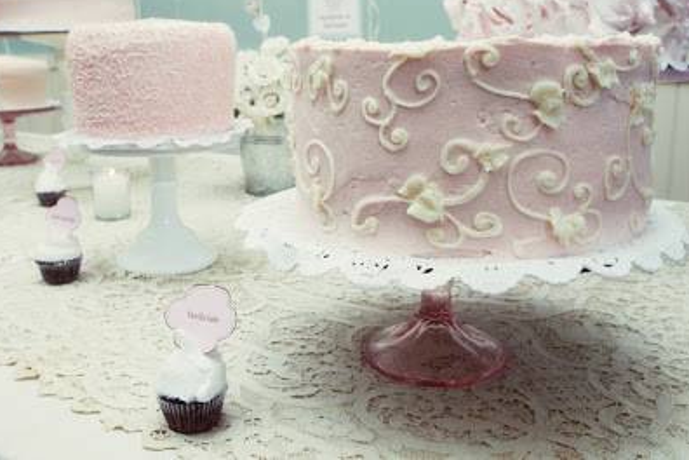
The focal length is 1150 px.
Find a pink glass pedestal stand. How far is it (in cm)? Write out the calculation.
Location: (435, 347)
Endpoints: (364, 340), (508, 354)
Span in pixels = √((508 - 364)² + (354 - 340)²) = 145 px
Actual span ≈ 10.9 cm
Distance = focal length · actual span / span in pixels = 1150 · 10.9 / 145 = 86.4 cm
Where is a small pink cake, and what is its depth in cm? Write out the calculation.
Location: (475, 143)
Endpoints: (294, 143), (649, 143)
Span in pixels = 649 - 294 = 355 px
Actual span ≈ 23.4 cm
Distance = focal length · actual span / span in pixels = 1150 · 23.4 / 355 = 75.8 cm
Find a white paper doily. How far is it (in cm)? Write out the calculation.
Location: (425, 274)
Endpoints: (247, 246), (675, 260)
Span in pixels = √((675 - 247)² + (260 - 246)²) = 428 px
Actual span ≈ 28.2 cm
Distance = focal length · actual span / span in pixels = 1150 · 28.2 / 428 = 75.8 cm
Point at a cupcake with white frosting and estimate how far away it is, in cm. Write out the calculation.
Location: (192, 387)
Endpoints: (187, 335), (192, 432)
Span in pixels = √((192 - 187)² + (432 - 335)²) = 97 px
Actual span ≈ 6.4 cm
Distance = focal length · actual span / span in pixels = 1150 · 6.4 / 97 = 75.9 cm
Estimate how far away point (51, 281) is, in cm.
105.1
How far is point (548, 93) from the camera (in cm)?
74.6
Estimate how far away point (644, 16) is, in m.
1.051
